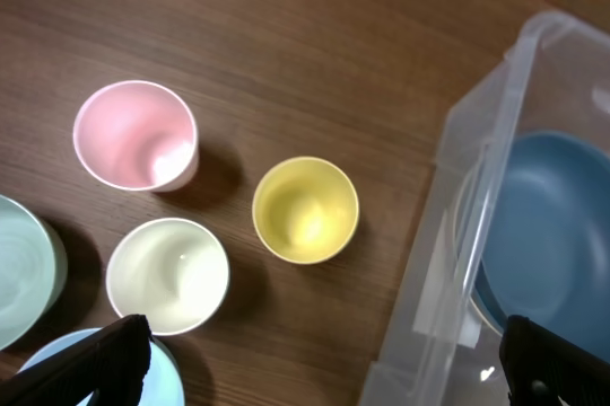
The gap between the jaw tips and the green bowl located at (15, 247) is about 326 mm.
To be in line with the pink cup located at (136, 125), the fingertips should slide 158 mm left.
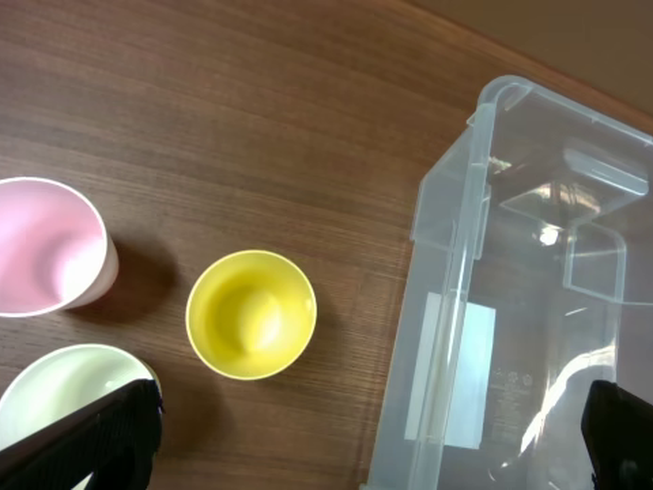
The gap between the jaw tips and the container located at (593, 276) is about 419 mm.
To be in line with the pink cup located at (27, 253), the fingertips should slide 234 mm left.
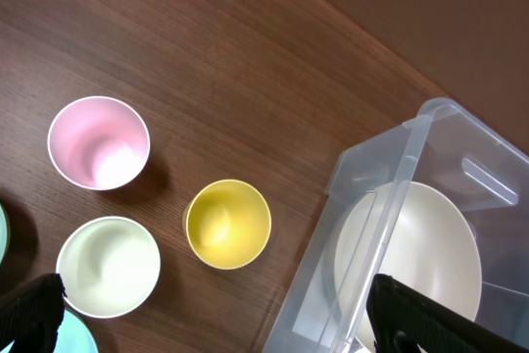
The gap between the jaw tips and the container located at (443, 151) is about 336 mm.
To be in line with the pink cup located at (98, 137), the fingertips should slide 122 mm left.
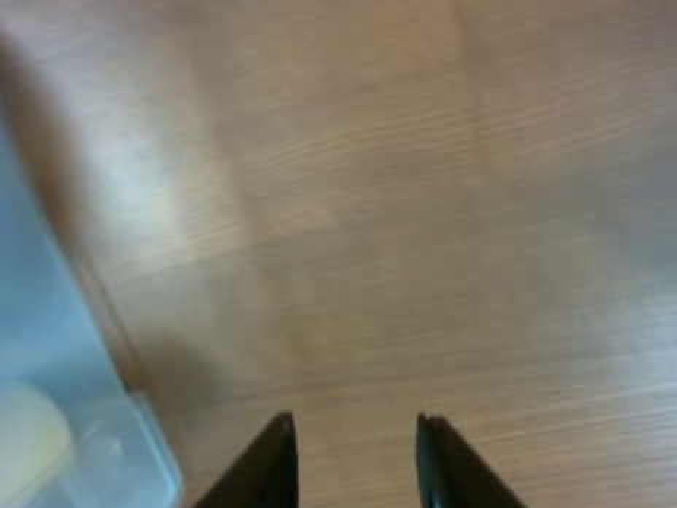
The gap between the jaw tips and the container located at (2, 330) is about 263 mm.
